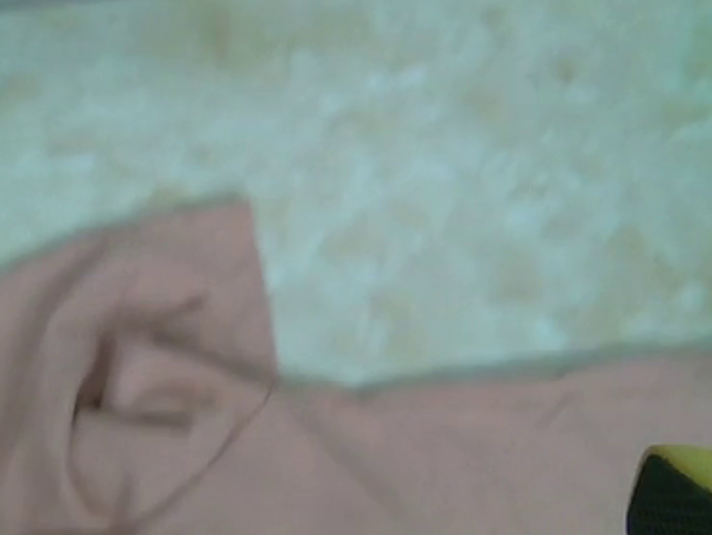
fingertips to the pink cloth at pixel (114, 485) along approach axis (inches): 5
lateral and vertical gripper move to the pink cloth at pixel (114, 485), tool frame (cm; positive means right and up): [-5, -15]
